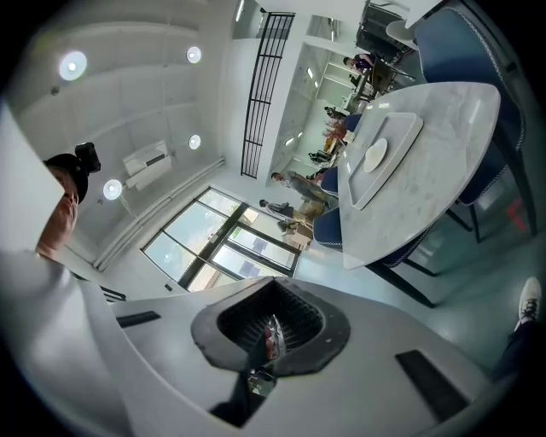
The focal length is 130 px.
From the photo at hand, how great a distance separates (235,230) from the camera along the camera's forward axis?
4.01 metres

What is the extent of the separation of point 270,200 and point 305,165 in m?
3.44

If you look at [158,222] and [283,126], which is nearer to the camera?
[158,222]

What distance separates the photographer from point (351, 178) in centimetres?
57.6

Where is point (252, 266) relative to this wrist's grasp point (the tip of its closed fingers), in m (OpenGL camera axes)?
(-0.582, -1.410, -3.320)

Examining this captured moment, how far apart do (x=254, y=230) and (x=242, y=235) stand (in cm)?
40.8

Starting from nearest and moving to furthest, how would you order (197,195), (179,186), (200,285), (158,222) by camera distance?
(200,285) → (158,222) → (179,186) → (197,195)

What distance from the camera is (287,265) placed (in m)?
3.66

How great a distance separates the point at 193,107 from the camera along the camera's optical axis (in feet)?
10.46

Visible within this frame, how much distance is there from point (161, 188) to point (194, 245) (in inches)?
92.58

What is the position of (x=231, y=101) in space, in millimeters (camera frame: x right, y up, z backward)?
(-1426, 3805, -3393)

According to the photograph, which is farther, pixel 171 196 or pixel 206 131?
pixel 206 131

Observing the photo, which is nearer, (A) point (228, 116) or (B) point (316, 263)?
(B) point (316, 263)

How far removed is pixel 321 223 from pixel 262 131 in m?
4.42

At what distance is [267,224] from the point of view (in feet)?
14.31

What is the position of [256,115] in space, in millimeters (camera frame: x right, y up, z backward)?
(-584, 3257, -3631)

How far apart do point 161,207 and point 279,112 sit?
4741mm

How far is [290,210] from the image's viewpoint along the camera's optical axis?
316.5 centimetres

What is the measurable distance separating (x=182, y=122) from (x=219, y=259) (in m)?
4.56

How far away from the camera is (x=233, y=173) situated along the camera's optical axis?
206.72 inches

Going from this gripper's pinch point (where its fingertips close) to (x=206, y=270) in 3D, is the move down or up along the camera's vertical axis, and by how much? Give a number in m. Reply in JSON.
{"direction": "down", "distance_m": 1.443}

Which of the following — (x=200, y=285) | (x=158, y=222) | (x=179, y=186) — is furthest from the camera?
(x=179, y=186)

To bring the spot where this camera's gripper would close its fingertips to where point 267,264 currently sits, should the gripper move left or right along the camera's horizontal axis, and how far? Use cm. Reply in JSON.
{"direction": "left", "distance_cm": 18.3}

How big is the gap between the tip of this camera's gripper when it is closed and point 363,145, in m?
0.82

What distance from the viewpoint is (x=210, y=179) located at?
4.77 meters

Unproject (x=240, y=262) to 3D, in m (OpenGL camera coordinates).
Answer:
(-0.949, -1.348, -3.424)

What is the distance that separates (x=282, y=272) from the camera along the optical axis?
3502 millimetres
